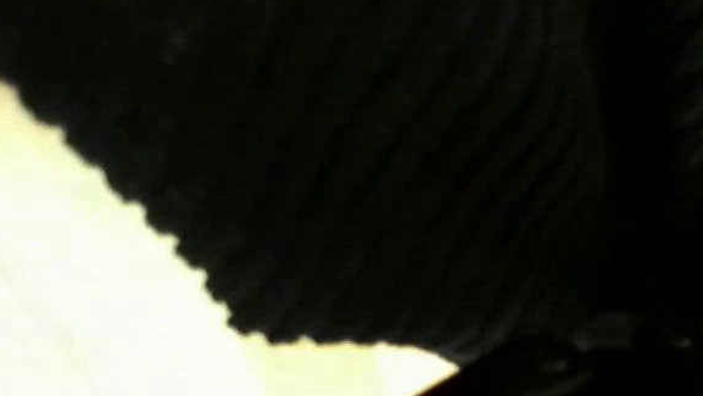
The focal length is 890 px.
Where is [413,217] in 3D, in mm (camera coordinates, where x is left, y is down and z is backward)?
(-10, 3, -147)

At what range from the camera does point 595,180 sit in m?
0.147

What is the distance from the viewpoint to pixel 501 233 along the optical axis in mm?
148

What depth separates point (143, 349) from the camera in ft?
0.700

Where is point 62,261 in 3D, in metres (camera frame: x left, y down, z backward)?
(0.057, 0.013, -0.195)

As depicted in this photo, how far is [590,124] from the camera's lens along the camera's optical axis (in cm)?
14.4

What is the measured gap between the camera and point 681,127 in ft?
0.451

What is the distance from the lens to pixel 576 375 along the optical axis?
11.4cm

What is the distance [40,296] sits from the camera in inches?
7.96

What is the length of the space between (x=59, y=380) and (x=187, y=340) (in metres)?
0.032

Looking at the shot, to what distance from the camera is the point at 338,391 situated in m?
0.226

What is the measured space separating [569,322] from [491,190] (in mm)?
29

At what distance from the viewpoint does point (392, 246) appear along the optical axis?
149 mm

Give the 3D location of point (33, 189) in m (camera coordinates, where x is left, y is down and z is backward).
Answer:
(0.059, -0.002, -0.183)
